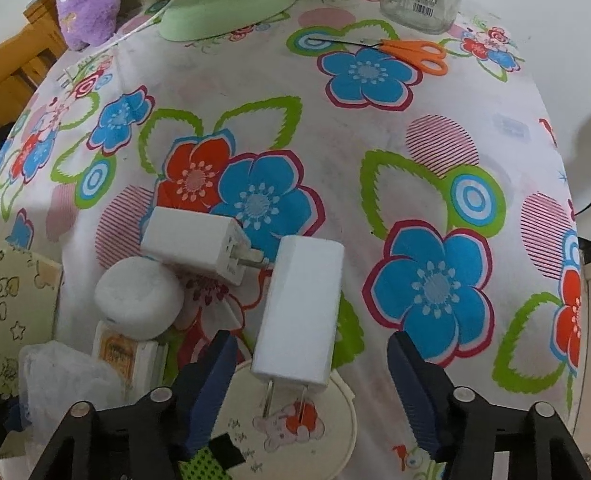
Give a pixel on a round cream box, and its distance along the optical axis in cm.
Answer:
[294,431], 11.6 cm

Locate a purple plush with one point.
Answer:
[83, 7]

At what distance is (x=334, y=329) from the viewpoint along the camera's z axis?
0.325ft

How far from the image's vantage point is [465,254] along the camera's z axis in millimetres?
149

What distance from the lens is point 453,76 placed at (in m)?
0.198

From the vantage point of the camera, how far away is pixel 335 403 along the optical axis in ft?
0.402

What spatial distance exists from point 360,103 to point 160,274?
0.567ft

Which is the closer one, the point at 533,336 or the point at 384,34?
the point at 533,336

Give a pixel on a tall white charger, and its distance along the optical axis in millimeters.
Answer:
[299, 307], 102 millimeters

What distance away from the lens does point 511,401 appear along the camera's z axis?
0.117 meters

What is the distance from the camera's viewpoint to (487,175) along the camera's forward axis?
0.540ft

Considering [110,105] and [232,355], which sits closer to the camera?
[232,355]

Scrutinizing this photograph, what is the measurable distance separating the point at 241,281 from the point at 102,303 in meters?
0.080

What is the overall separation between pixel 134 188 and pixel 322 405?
0.187 meters

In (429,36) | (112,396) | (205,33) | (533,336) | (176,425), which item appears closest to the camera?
(176,425)

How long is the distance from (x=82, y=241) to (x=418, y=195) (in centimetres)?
23.8

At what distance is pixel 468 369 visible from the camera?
0.420 ft

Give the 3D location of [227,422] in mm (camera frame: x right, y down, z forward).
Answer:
(-34, 87, 118)

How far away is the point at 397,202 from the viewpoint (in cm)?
16.4

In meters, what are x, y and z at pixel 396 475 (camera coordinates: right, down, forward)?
(0.053, 0.126, 0.113)
